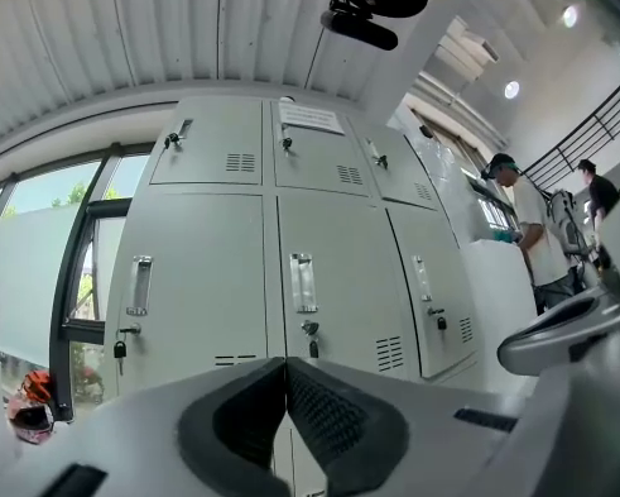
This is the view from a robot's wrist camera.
Which one's nearer, pixel (355, 122) or pixel (441, 137)?
a: pixel (355, 122)
b: pixel (441, 137)
a
Does pixel (418, 374) fall at a range of less than 70 centimeters from the camera?
a: Yes
b: No
a
34 centimeters: is pixel (243, 333) farther than that from the camera?
a: No
b: Yes
a
Order pixel (388, 225) and pixel (332, 235) by distance to the camera: which is closest?
a: pixel (332, 235)
b: pixel (388, 225)
a
How far into the scene is pixel (339, 216), counting from the camera?
a: 264 centimeters
b: 41 centimeters
c: 142 centimeters
d: 77 centimeters
b
